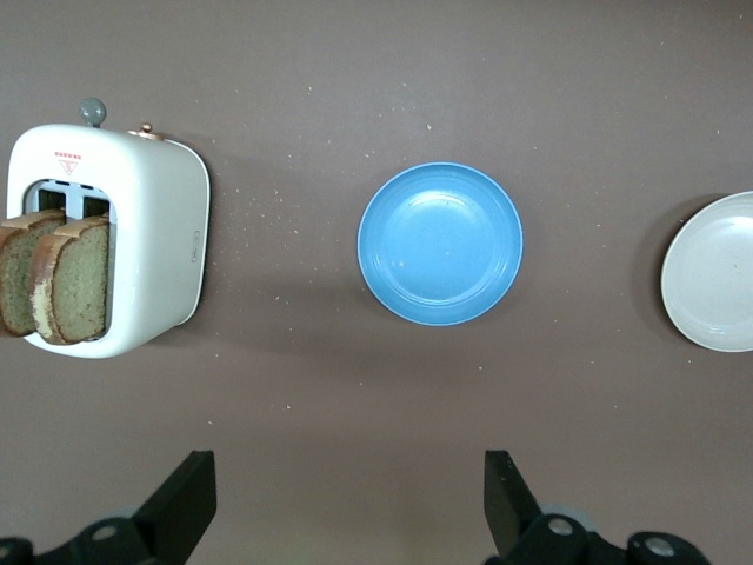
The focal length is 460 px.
How much left-right adjustment before the fingers are lined up with the bread @ (68, 259) in centimetres? No need to be exact.
Answer: 25 centimeters left
How much left-right adjustment before the fingers are lined up with the toaster in centimetres? No need to be exact.
Answer: 21 centimeters left
How much left-right adjustment before the fingers are lined up with the blue plate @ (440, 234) in centimetres? No need to be exact.
Answer: 8 centimeters right
